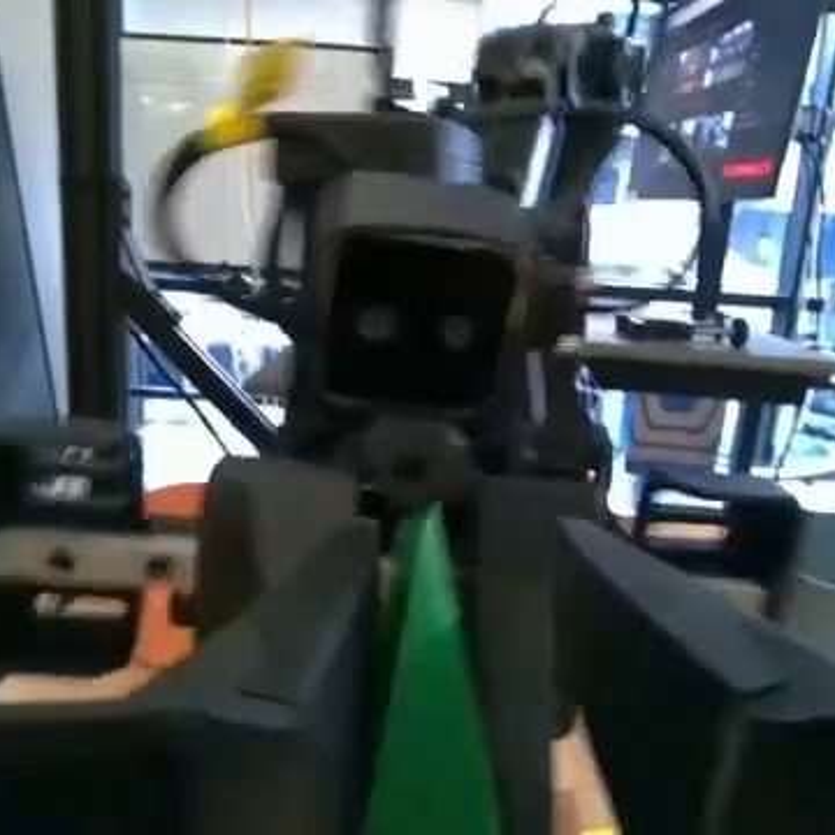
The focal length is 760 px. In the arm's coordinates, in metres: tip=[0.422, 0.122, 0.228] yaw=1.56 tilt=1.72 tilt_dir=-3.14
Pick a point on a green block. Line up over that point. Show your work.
Green block: pixel (432, 796)
Spot straight below the gripper: (462, 713)
Error right in the image ≈ -0.006 m
Error up in the image ≈ -0.027 m
Image right, in the arm's axes = (cos(yaw), sin(yaw)) = (cos(1.56), sin(1.56)) = (0.011, 1.000)
Image up, in the arm's axes = (-sin(yaw), cos(yaw)) = (-1.000, 0.011)
Move = error right * image right + error up * image up = -0.006 * (0.011, 1.000) + (-0.027) * (-1.000, 0.011) = (0.027, -0.006) m
Goal = tip + move = (0.422, 0.122) + (0.027, -0.006) = (0.449, 0.116) m
Distance to move = sqrt(0.027^2 + (-0.006)^2) = 0.028 m
Lined up before moving (within 0.02 m)? 0.028 >= 0.02, so no
